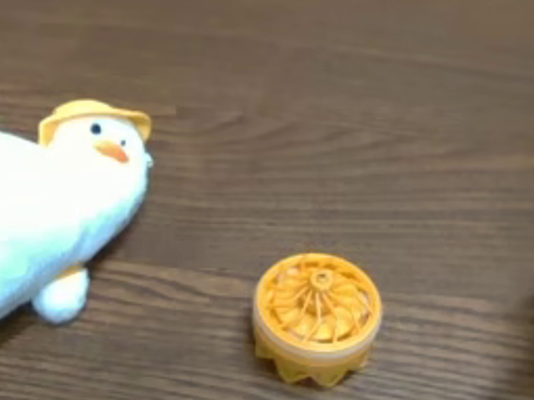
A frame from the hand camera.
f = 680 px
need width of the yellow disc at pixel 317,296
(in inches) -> Just about 2.0 in.
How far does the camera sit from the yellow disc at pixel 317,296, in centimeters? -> Somewhere near 27.5 cm.
